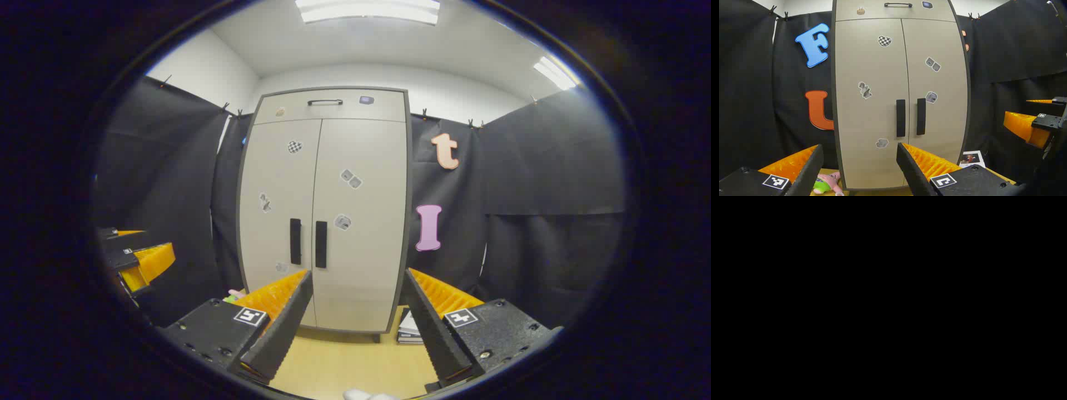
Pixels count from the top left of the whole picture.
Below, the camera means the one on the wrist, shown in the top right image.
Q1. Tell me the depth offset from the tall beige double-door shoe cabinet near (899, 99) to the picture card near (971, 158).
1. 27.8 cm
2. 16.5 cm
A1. 1

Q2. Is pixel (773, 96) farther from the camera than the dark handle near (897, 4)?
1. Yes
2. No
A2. 1

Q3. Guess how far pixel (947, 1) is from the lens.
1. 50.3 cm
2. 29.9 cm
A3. 1

